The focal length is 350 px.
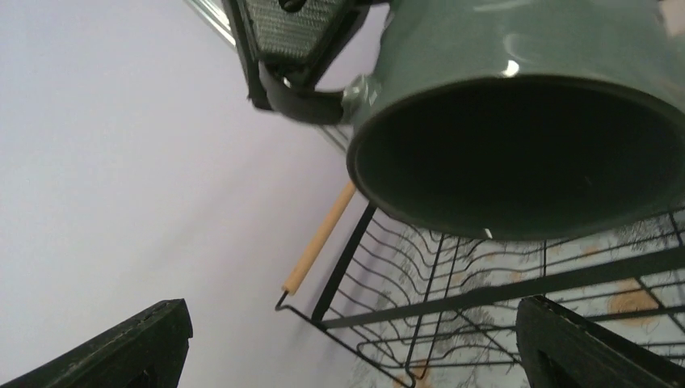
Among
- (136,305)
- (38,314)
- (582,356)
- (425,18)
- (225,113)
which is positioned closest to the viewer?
(582,356)

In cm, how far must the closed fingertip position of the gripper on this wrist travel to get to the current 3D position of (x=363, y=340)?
52.9

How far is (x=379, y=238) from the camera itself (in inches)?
28.18

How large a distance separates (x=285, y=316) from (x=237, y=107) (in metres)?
0.366

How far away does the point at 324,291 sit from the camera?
0.426 m

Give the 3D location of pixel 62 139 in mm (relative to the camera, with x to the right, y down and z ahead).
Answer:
(-346, -66, 425)

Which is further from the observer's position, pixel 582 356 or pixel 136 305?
pixel 136 305

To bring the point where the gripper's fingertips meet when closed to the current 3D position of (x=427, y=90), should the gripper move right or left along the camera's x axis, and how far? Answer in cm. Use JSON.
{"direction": "right", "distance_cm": 1.7}

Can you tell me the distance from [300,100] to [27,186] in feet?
1.439

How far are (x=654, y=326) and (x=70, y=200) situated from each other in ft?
1.947

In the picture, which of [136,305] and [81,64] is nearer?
[136,305]

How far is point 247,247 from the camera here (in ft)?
1.699

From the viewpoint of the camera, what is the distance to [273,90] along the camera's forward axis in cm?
10.6

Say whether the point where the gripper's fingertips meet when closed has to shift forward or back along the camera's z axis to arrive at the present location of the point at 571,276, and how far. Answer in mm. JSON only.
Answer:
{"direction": "forward", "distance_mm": 95}

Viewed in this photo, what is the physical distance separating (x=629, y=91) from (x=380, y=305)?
23.31 inches

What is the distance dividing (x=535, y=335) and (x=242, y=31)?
0.123 metres

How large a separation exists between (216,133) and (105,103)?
154mm

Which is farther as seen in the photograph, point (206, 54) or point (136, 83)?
point (206, 54)

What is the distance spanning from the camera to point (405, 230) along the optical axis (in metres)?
0.749

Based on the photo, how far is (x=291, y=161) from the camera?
0.644m

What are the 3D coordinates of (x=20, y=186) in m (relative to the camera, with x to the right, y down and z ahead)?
(-0.355, -0.007, 0.380)

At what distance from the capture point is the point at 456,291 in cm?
49.3

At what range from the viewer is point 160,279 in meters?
0.428

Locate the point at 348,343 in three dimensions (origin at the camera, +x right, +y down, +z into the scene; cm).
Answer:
(0.8, 24.2, 56.4)

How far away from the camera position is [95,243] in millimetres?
400

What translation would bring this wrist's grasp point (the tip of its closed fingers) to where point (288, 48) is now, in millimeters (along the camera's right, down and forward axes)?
(-17, -75, 2)

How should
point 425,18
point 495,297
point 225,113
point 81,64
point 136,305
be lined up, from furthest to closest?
point 225,113, point 81,64, point 136,305, point 495,297, point 425,18
